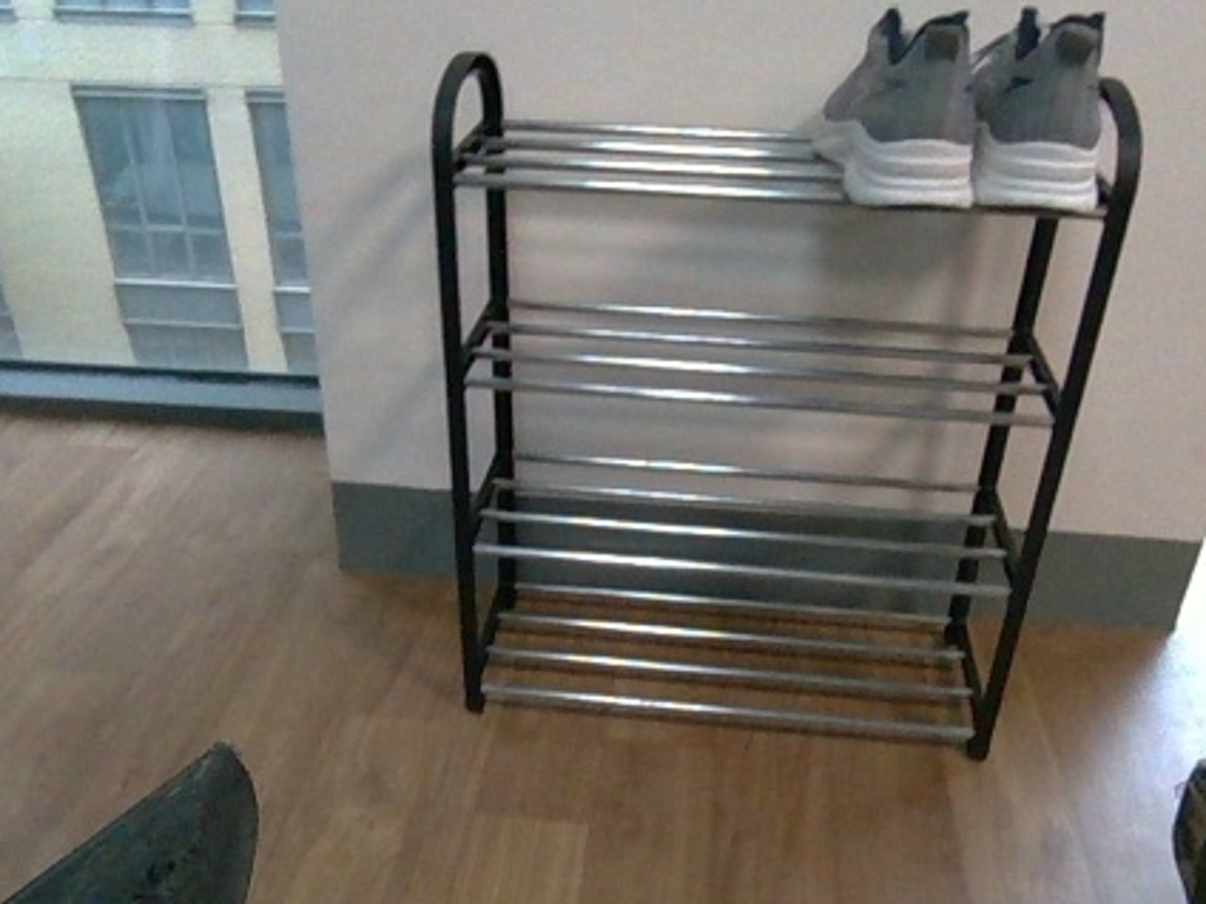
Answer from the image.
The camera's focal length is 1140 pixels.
[request] Which horizontal direction should the grey shoe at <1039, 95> be moved so that it is in the centre of the image, not off to one side? Format: JSON
[reply] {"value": "left"}
[request] i need to know: does the shoe rack at <641, 584> go farther from the camera or closer to the camera when it's moved to the grey shoe? Format: JSON
[reply] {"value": "closer"}
[request] With the gripper camera view in mind, would the grey shoe be wider than 20 centimetres? Format: JSON
[reply] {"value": false}
